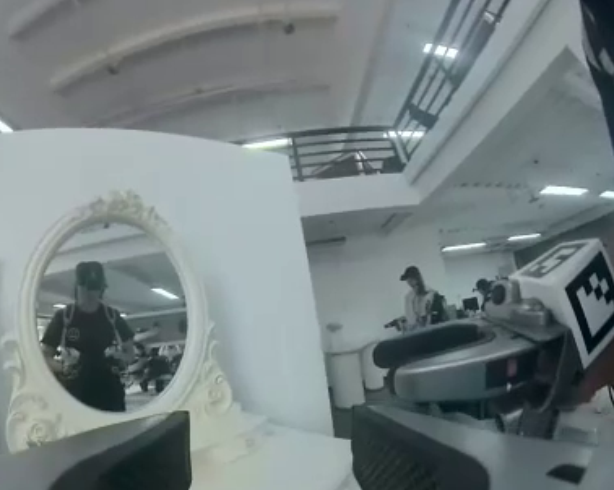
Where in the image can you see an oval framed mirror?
[104, 320]

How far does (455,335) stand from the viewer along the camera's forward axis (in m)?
0.200

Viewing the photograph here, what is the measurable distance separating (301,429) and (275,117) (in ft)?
20.181

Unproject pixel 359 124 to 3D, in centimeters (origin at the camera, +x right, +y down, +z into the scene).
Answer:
(115.3, -258.0, 516.9)

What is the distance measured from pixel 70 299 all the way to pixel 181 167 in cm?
97.4

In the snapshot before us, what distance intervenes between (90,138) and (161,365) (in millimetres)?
1736

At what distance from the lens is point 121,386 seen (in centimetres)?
47.8

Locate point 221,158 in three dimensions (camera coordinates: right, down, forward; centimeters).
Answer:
(-45.7, -49.7, 130.7)

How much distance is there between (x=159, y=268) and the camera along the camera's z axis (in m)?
0.714

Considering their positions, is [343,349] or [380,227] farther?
[380,227]

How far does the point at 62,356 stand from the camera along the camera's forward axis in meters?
0.383

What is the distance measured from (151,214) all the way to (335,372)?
2.985 metres

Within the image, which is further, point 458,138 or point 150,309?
point 458,138

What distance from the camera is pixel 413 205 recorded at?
10.002 feet

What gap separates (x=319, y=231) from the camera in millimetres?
3486

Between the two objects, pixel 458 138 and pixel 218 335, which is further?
pixel 458 138

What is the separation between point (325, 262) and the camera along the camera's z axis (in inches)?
152.88

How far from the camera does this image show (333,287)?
3.765m
